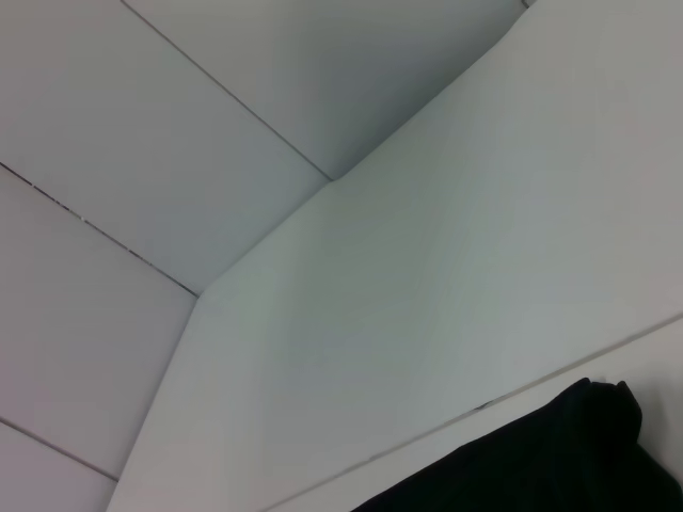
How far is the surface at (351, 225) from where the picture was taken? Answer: about 86.9 cm
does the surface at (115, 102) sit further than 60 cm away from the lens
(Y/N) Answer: Y
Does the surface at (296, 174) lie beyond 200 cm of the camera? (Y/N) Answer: N
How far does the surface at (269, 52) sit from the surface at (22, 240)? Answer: about 51.2 cm
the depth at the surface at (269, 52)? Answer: about 93.0 cm
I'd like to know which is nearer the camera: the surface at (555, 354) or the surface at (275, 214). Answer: the surface at (555, 354)
